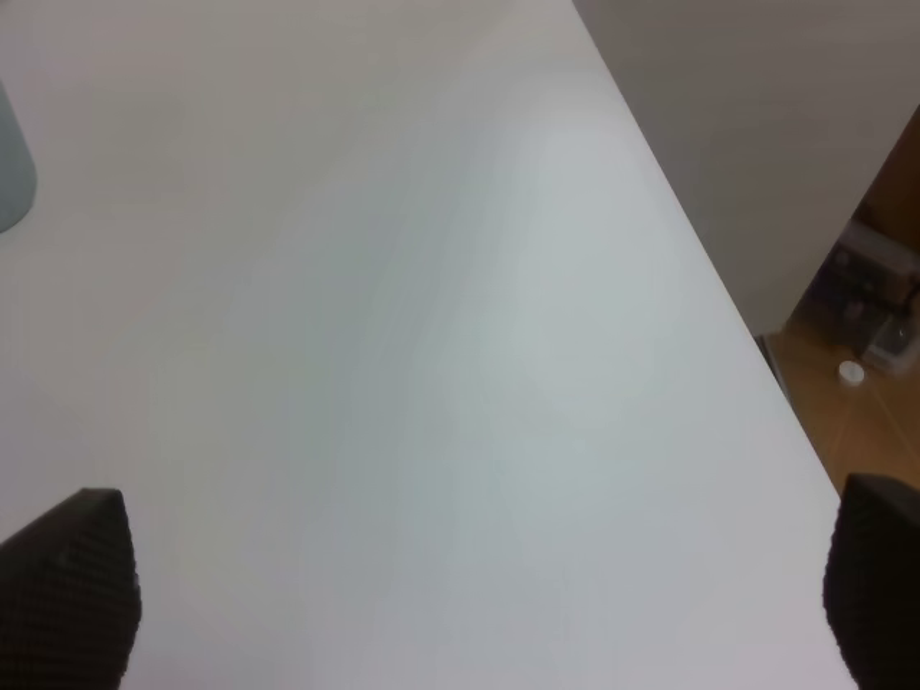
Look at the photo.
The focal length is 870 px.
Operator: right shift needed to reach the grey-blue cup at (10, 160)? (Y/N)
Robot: N.
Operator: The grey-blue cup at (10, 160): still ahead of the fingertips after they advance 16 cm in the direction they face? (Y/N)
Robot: Y.
